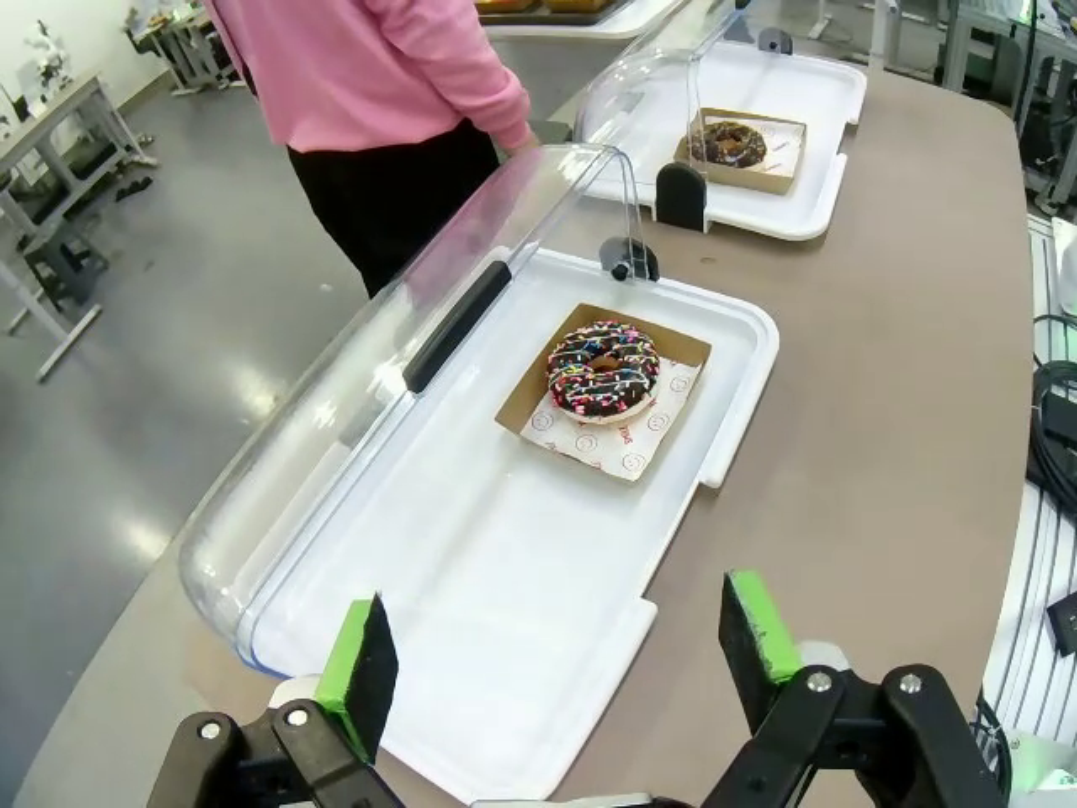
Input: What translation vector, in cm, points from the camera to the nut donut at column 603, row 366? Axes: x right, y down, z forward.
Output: [5.2, -3.7, 48.8]
